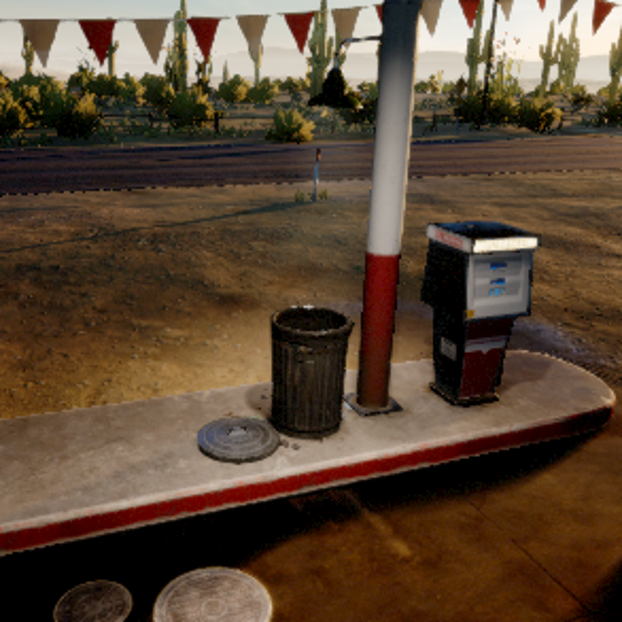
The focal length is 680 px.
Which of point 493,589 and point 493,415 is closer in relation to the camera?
point 493,589

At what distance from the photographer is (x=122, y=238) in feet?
36.5

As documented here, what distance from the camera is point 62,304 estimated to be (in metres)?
8.32

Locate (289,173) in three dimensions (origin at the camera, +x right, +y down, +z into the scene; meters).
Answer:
(-0.58, -3.60, 17.66)

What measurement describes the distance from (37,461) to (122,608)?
58.3 inches

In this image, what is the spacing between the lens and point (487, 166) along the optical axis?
1986 centimetres

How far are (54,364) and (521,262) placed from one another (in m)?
4.59

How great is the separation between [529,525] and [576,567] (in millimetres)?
450

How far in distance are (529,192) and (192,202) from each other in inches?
324

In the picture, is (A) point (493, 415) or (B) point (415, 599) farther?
(A) point (493, 415)

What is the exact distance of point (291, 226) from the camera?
1232 cm

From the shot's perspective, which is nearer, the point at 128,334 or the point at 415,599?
the point at 415,599

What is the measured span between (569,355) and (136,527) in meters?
5.38

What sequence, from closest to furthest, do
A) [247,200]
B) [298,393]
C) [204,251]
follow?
1. [298,393]
2. [204,251]
3. [247,200]

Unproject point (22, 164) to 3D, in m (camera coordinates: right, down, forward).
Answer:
(-7.80, -3.94, 17.94)

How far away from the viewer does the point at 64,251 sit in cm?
1022

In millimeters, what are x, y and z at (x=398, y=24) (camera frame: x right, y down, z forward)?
(618, -2060, 4868)

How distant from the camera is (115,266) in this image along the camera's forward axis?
31.7ft

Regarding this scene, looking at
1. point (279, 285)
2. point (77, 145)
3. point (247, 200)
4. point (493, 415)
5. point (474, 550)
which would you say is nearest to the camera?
point (474, 550)

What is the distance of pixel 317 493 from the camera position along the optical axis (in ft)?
16.5

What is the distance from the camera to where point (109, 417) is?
218 inches

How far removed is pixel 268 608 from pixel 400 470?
69.7 inches

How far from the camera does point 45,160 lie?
19005 millimetres
